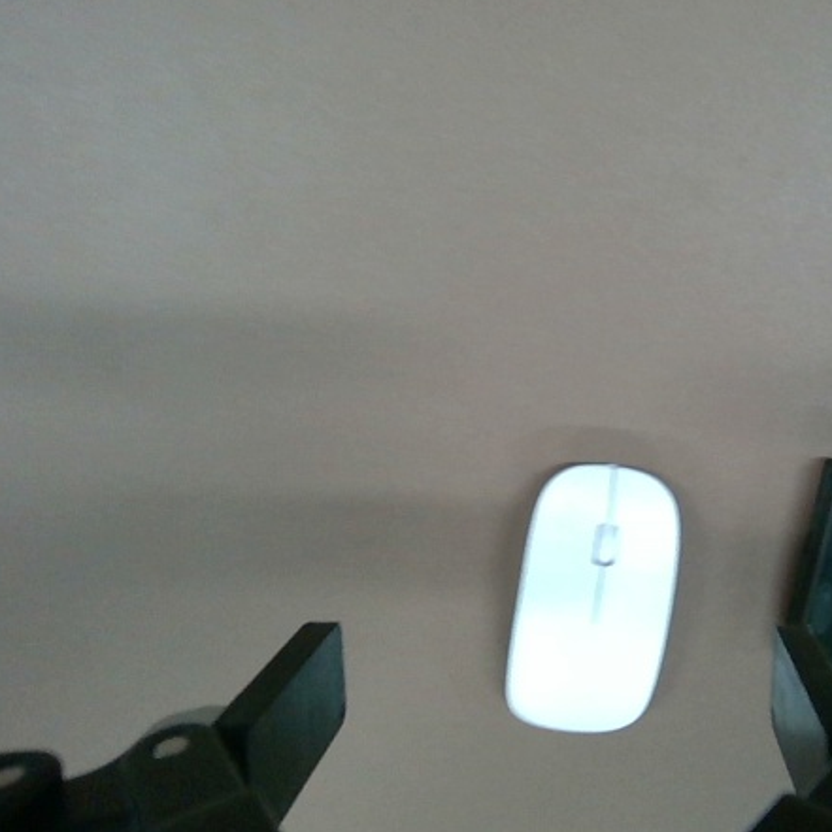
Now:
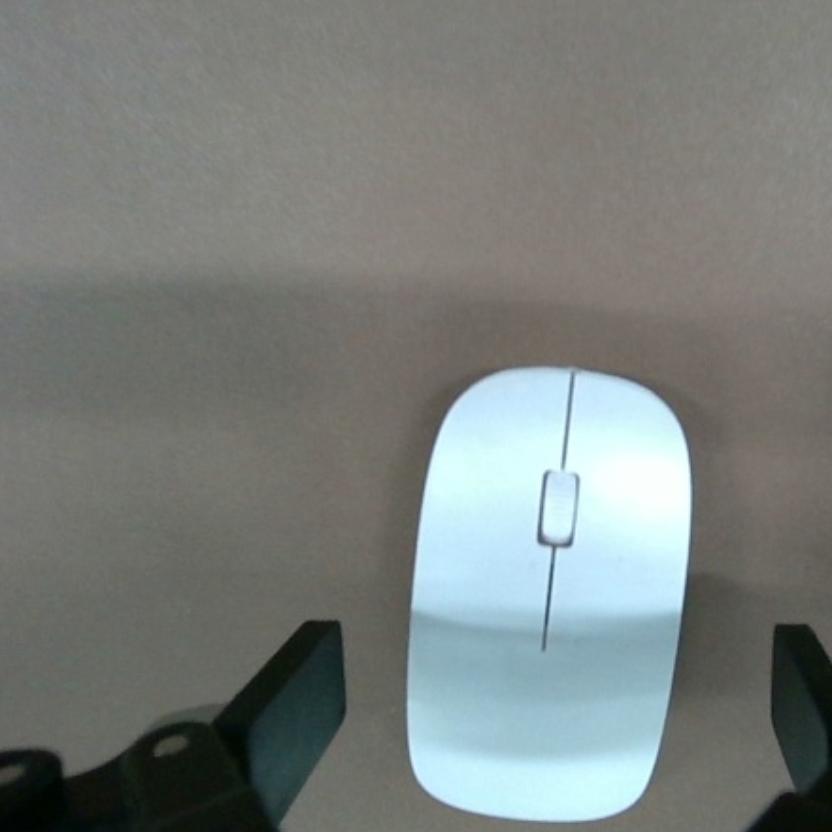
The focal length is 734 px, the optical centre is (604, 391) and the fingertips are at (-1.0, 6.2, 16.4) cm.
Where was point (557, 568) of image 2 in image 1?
[604, 577]
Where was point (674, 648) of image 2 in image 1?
[667, 624]
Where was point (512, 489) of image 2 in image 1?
[579, 533]
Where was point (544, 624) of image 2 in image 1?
[594, 608]
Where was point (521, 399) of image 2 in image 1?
[585, 483]
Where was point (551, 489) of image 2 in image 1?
[601, 534]
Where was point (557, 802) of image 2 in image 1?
[594, 720]
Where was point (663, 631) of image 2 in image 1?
[661, 614]
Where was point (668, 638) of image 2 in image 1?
[664, 619]
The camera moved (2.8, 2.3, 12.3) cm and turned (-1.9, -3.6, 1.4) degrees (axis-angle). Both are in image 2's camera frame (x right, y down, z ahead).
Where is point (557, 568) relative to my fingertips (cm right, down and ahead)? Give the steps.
In image 1: (604, 577)
Lens distortion: small
With the camera's turn undone = (604, 577) rotated by (1.9, 3.6, -1.4) degrees = (654, 551)
Disparity in x = 654 - 557 = 97 px
Pixels from centre = 654 - 604 = 50 px
Depth = (focal length × move right - pixels from centre × move ahead) / disparity = (734 × 2.8 - 50 × 12.3) / 97 = (2055.2 - 615) / 97 = 1440.2 / 97 = 14.8 cm
Right of the camera = (x - centre x) × depth / focal length = (557 - 604) × 14.8 / 734 = -0.9 cm
Down from the camera = (y - centre y) × depth / focal length = (568 - 391) × 14.8 / 734 = 3.6 cm
Offset = (right, down, depth) - fingertips = (-0.9, 3.6, 14.8) - (-1.0, 6.2, 16.4) = (0.1, -2.6, -1.6) cm
Would closing now pinch that exact spot? no
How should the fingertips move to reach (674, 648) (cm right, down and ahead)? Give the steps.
In image 1: (667, 624)
Lens distortion: small
With the camera's turn undone = (667, 624) rotated by (1.9, 3.6, -1.4) degrees = (718, 597)
Disparity in y = 597 - 648 = -51 px
Pixels from centre = 597 - 391 = 206 px
Depth = (focal length × move down - pixels from centre × move ahead) / disparity = (734 × 2.3 - 206 × 12.3) / (-51) = (1688.2 - 2533.8) / (-51) = -845.6 / (-51) = 16.6 cm
Right of the camera = (x - centre x) × depth / focal length = (674 - 604) × 16.6 / 734 = 1.6 cm
Down from the camera = (y - centre y) × depth / focal length = (648 - 391) × 16.6 / 734 = 5.8 cm
Offset = (right, down, depth) - fingertips = (1.6, 5.8, 16.6) - (-1.0, 6.2, 16.4) = (2.6, -0.4, 0.2) cm
Would closing now pinch that exact spot? maybe
